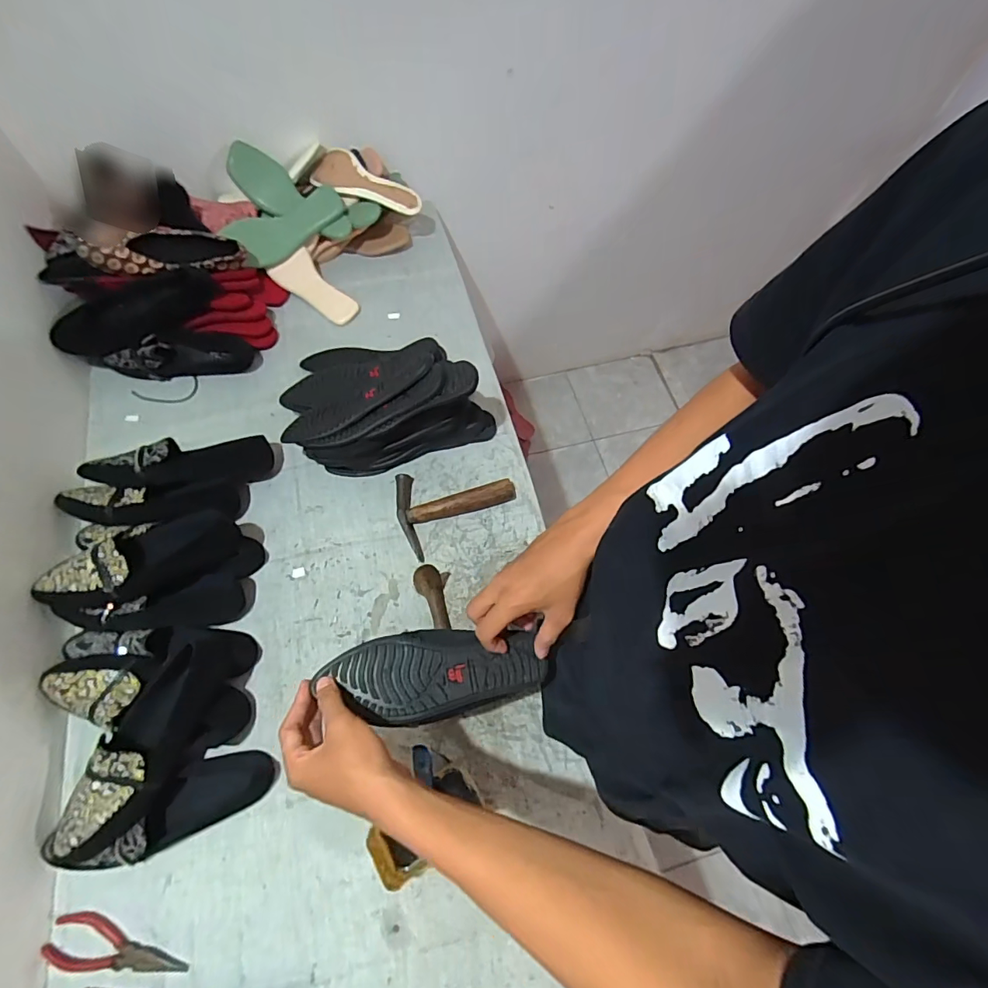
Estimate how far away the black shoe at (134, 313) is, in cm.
80.3
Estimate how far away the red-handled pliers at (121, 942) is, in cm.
52.0
